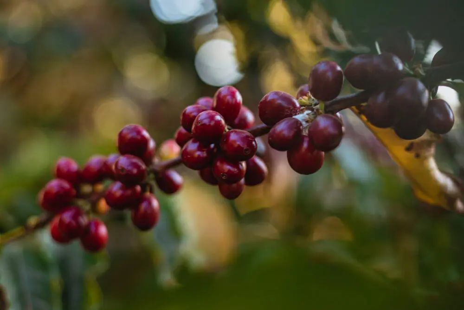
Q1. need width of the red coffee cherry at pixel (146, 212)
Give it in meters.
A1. 0.012 m

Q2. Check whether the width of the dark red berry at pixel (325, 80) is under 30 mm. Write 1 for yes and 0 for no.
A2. 1

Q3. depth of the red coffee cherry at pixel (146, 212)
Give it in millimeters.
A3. 274 mm

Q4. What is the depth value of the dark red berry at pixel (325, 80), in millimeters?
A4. 229 mm

